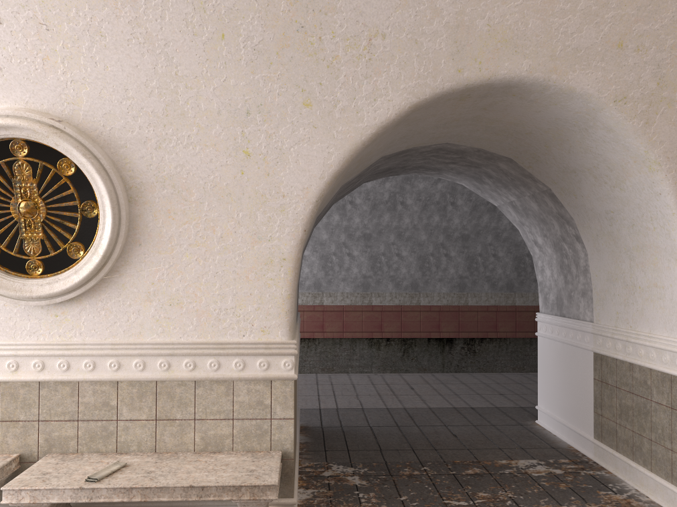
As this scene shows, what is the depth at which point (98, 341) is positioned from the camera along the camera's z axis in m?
3.87

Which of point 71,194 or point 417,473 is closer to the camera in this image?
point 71,194

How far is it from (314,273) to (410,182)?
2687 millimetres

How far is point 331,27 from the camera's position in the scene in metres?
3.31

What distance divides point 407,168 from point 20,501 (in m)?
4.81

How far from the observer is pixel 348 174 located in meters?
4.70

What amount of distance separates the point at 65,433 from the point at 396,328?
887cm

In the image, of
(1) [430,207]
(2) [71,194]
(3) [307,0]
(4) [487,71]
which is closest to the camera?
(3) [307,0]

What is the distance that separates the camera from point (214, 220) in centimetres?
382

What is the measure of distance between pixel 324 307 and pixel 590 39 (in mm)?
9184

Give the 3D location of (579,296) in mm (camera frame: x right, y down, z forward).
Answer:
(2300, 415, 5661)

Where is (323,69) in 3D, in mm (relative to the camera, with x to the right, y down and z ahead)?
(-88, -1072, 3460)

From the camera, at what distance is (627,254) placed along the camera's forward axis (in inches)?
187

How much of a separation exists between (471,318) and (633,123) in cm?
889

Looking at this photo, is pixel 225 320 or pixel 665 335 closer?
pixel 225 320

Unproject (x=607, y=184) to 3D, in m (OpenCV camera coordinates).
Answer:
(2.05, -0.52, 4.52)

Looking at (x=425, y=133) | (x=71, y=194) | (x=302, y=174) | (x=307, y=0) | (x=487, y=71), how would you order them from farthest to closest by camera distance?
(x=425, y=133), (x=71, y=194), (x=302, y=174), (x=487, y=71), (x=307, y=0)

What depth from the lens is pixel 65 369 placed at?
385 cm

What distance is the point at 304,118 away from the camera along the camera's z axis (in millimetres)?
3607

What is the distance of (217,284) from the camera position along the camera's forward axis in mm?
3899

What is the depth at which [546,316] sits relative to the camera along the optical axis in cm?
641

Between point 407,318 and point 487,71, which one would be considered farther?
point 407,318

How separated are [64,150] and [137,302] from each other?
1049 mm
